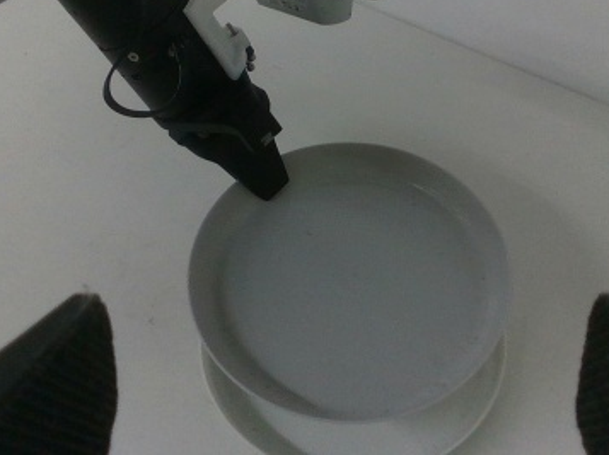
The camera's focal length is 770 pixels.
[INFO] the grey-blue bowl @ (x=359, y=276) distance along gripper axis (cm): 34.9
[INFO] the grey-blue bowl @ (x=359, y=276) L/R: right
